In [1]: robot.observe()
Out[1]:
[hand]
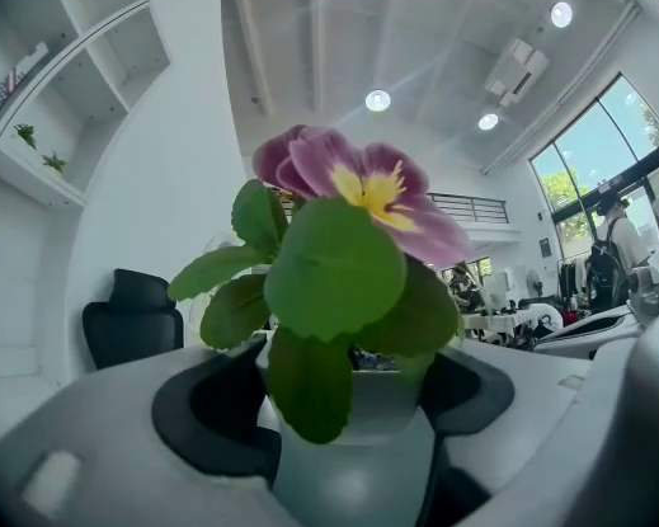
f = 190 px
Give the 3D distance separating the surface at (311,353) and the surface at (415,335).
About 4.1cm.
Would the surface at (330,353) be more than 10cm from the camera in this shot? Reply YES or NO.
NO.
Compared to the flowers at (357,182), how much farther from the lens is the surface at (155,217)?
About 62.1cm.
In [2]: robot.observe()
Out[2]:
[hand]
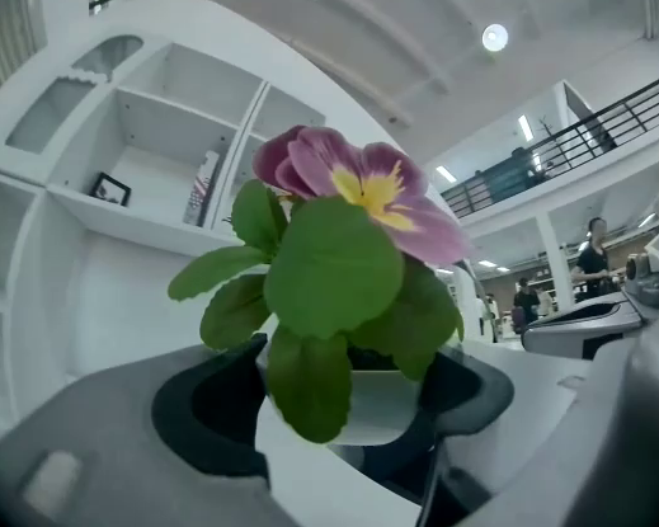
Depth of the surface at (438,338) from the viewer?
About 7.4cm.
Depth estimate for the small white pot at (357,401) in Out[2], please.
About 8.7cm.
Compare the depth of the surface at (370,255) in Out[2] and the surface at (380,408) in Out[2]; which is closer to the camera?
The surface at (370,255) in Out[2].
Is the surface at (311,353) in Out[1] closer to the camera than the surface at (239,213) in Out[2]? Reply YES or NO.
YES.
